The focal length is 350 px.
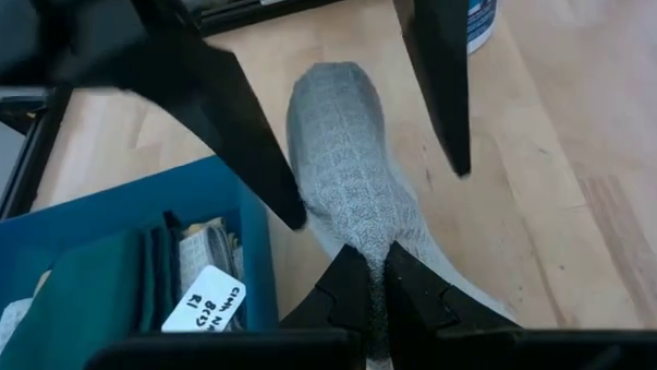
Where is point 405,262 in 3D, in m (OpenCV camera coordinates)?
(0.019, 0.019, 0.087)

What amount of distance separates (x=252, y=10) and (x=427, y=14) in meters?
0.396

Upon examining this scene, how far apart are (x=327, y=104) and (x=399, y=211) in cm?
4.6

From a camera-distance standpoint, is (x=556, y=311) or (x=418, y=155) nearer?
(x=556, y=311)

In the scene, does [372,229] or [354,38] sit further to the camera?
[354,38]

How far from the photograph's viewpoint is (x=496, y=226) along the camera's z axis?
262 mm

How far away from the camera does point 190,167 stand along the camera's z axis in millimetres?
275

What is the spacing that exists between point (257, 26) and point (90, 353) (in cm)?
37.6

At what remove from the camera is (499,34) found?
34.0cm

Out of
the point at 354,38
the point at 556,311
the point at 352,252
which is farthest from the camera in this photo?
the point at 354,38

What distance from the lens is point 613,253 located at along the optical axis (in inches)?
9.21

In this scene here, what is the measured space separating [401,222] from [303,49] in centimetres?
34.3

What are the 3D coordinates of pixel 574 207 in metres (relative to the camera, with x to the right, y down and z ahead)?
(0.181, 0.017, 0.253)

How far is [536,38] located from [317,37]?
0.223 m

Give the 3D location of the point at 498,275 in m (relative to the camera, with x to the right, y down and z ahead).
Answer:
(0.121, 0.064, 0.247)

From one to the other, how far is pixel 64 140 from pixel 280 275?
34.3 cm

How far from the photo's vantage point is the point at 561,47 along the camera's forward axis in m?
0.316

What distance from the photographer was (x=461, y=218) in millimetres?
271

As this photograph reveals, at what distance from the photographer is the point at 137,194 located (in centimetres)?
28.6

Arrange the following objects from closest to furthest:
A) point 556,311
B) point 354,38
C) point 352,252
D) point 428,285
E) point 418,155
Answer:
point 428,285, point 352,252, point 556,311, point 418,155, point 354,38

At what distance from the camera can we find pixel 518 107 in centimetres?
30.1

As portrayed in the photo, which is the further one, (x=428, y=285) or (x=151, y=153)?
(x=151, y=153)

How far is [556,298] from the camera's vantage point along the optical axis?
231mm
